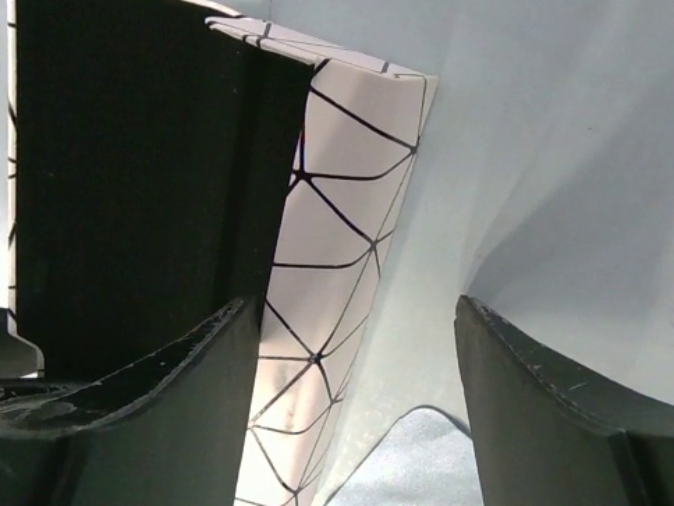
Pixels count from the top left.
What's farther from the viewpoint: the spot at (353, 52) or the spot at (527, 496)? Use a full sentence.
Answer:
Of the spot at (353, 52) and the spot at (527, 496), the more remote from the camera is the spot at (353, 52).
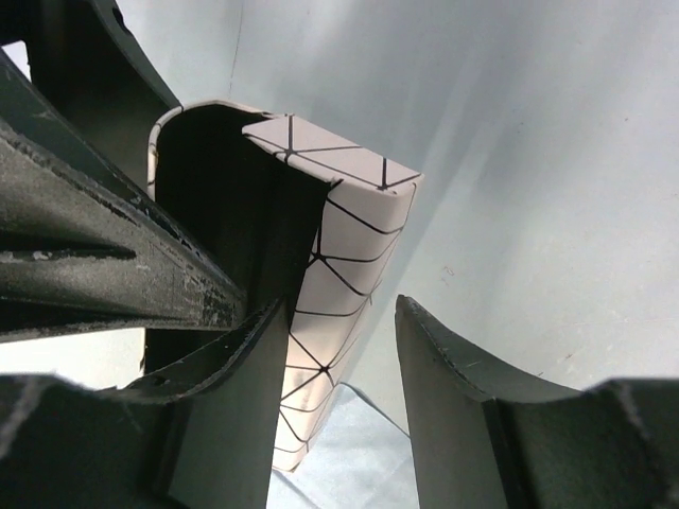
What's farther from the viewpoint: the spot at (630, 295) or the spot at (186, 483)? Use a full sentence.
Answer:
Of the spot at (630, 295) and the spot at (186, 483), the more remote from the camera is the spot at (630, 295).
